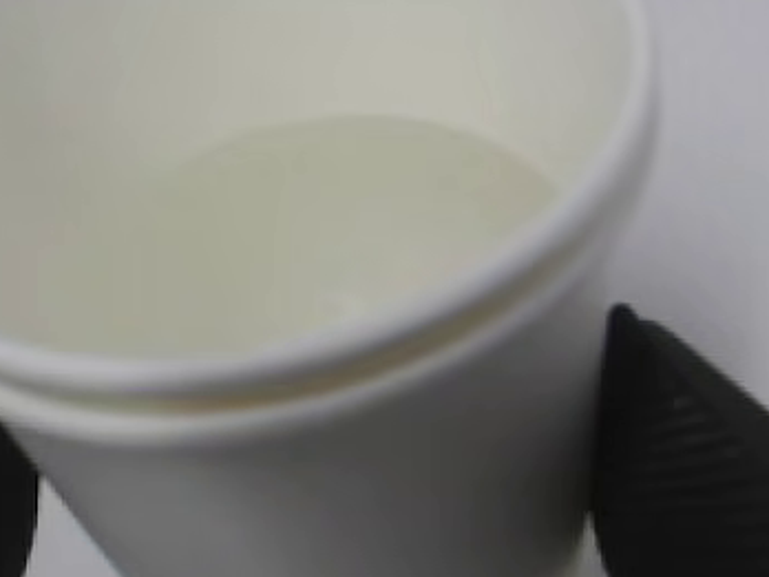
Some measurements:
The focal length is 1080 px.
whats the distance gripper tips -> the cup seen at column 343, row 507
roughly 3.5 cm

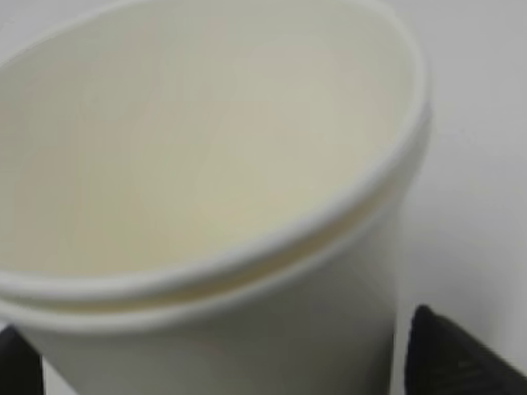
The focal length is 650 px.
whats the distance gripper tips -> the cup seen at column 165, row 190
roughly 3.7 cm

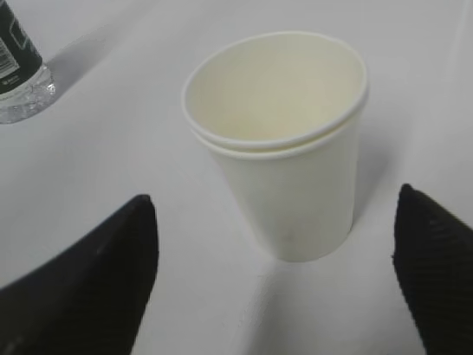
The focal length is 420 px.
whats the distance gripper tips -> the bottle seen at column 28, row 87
roughly 29.0 cm

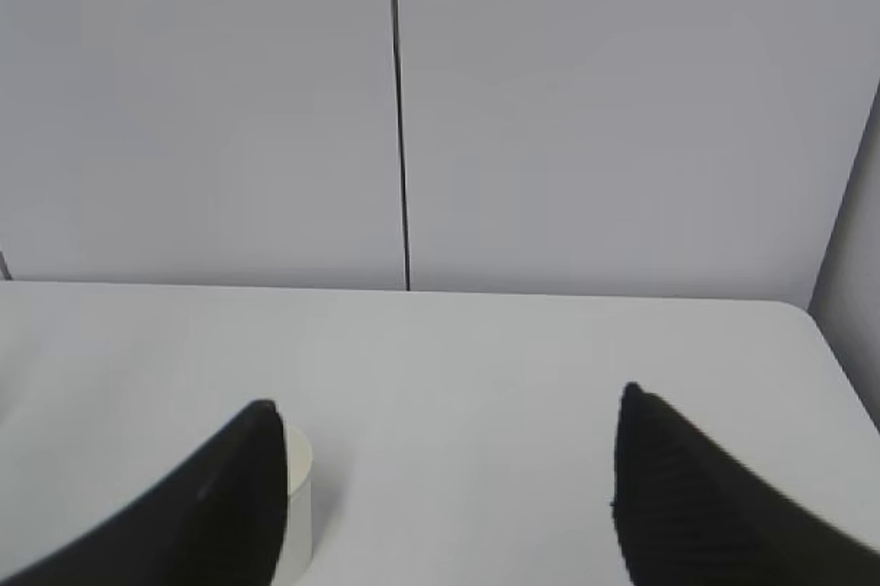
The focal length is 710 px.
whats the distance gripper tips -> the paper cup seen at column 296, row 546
roughly 34.3 cm

